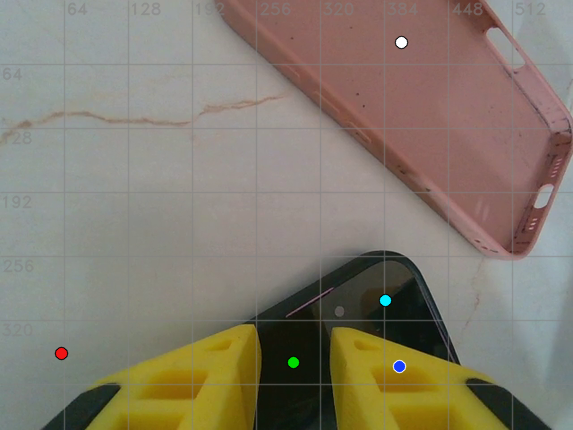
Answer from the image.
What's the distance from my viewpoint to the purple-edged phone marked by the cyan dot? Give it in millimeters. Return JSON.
{"estimate_mm": 110}
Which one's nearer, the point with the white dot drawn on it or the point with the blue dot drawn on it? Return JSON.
{"estimate": "point with the blue dot drawn on it"}
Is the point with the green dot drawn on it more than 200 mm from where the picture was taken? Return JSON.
{"estimate": false}
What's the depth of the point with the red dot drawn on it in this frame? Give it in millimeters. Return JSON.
{"estimate_mm": 85}
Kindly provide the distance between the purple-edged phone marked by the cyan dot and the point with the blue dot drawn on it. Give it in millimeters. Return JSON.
{"estimate_mm": 41}
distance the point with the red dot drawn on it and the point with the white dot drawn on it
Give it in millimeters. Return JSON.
{"estimate_mm": 142}
